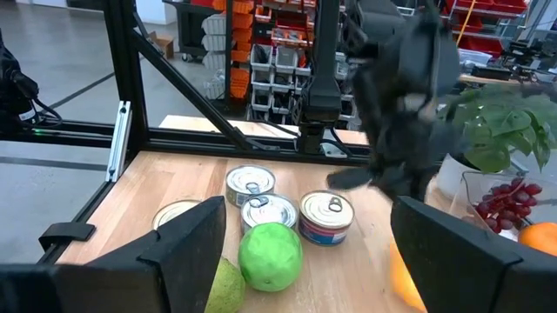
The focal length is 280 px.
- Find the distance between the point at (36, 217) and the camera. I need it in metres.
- 1.38 m
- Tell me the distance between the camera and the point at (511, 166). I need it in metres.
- 0.44 m
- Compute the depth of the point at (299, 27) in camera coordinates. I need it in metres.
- 2.21 m
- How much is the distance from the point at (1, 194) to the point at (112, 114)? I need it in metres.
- 1.03 m
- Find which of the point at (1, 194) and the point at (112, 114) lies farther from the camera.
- The point at (112, 114)
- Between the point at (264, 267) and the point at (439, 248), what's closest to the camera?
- The point at (439, 248)
